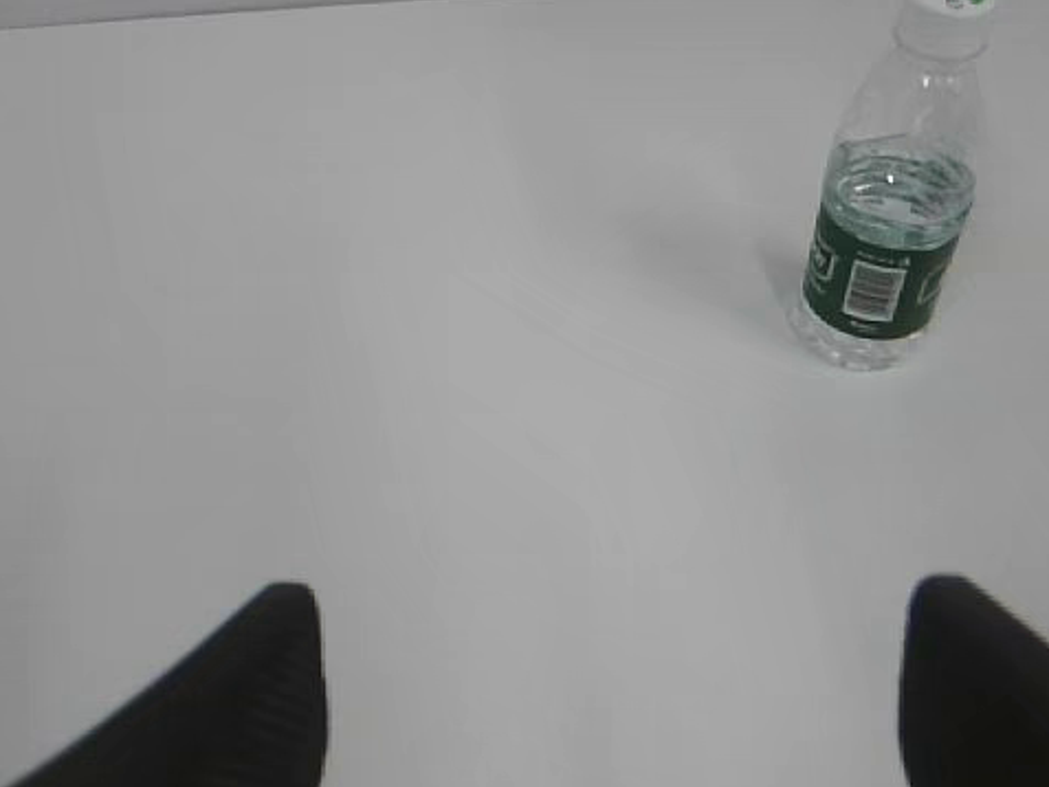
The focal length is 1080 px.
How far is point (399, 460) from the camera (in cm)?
43.4
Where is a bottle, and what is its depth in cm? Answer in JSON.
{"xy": [887, 214], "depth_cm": 41.9}
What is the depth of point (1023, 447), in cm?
44.4
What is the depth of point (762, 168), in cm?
57.2
